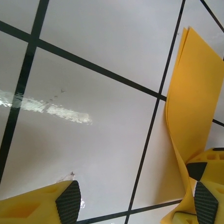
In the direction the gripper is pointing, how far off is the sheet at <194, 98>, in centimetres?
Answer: 12.1 centimetres along the approach axis.
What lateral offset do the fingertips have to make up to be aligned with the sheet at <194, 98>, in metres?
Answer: 0.060 metres to the right.
